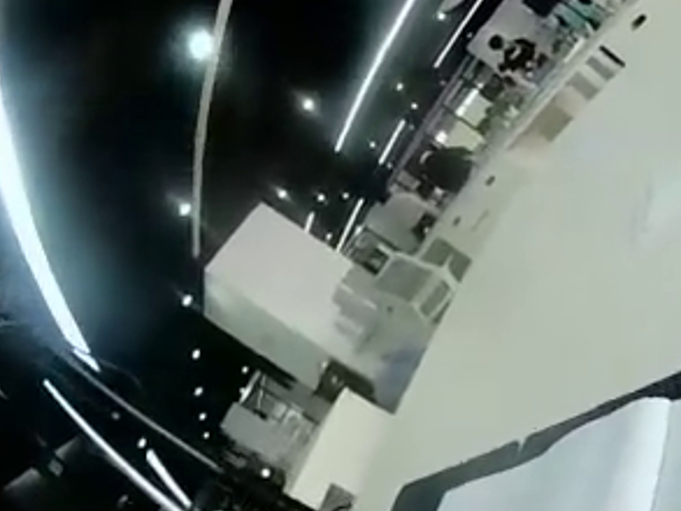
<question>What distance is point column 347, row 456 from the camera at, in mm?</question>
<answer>Depth: 1829mm.</answer>
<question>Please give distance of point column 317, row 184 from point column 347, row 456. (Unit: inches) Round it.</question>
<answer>Around 149in.</answer>
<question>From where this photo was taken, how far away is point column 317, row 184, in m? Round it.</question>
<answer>Somewhere near 5.28m.</answer>
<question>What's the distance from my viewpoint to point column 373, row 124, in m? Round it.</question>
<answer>The camera is 5.21m from point column 373, row 124.</answer>
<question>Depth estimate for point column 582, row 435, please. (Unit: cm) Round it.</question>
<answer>About 15cm from the camera.</answer>
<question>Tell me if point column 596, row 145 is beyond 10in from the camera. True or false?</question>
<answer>true</answer>
